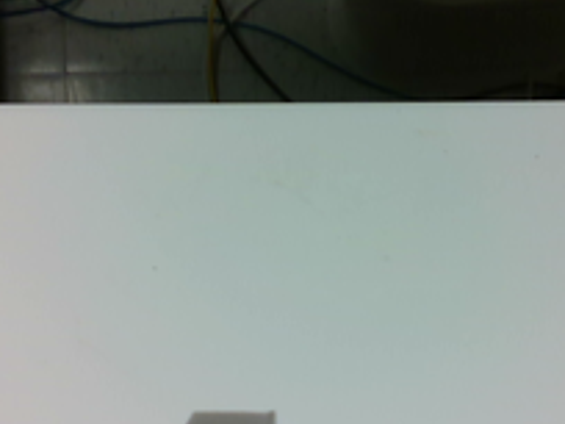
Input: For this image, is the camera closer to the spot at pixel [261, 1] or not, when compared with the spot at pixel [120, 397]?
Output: No
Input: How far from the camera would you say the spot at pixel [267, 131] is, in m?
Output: The spot at pixel [267, 131] sits about 0.381 m away.
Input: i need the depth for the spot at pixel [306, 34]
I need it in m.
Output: The camera is 1.319 m from the spot at pixel [306, 34].
